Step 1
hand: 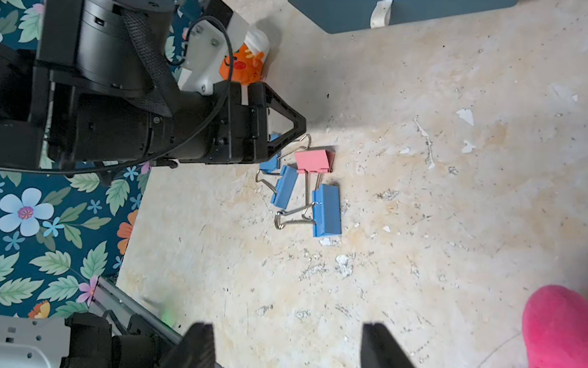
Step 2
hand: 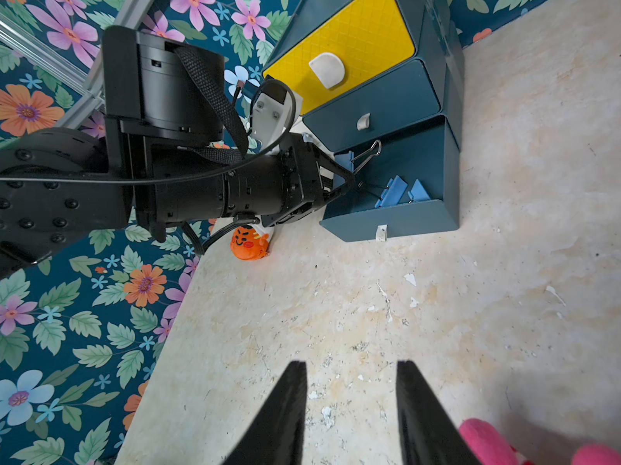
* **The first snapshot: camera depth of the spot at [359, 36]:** 16.3 inches
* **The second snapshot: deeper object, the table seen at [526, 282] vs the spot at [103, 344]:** The spot at [103, 344]
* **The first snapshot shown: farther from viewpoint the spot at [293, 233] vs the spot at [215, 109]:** The spot at [293, 233]
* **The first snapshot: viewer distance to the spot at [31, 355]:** 15.1 inches
